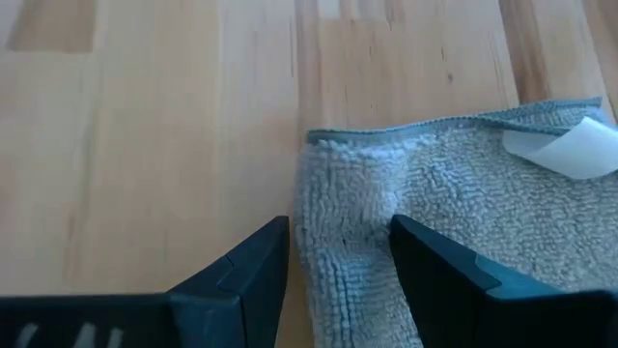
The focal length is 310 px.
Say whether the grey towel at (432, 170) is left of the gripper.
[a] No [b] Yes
[a]

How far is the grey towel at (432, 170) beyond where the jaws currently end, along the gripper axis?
2.2 centimetres

